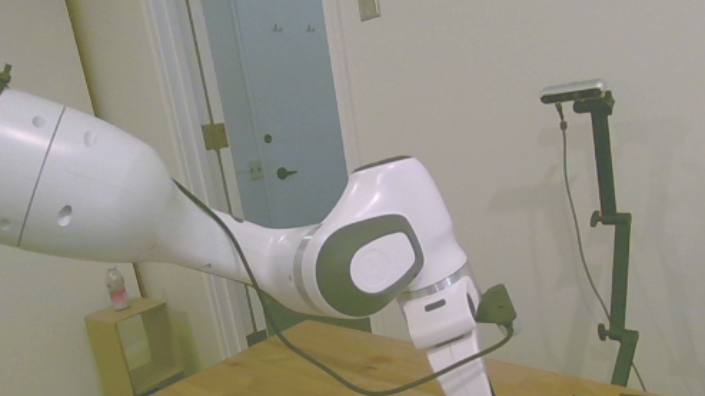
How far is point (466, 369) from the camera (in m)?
0.526
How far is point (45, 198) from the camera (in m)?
0.371
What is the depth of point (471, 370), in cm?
52.5
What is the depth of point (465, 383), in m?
0.528
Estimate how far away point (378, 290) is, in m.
0.506
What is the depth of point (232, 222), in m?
0.562
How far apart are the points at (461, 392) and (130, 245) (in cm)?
31.3
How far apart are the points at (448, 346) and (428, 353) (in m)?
0.021
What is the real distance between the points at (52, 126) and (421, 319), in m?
0.340
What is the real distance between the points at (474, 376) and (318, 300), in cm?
16.1
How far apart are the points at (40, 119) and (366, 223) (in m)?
0.258
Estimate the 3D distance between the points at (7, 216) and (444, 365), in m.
0.364
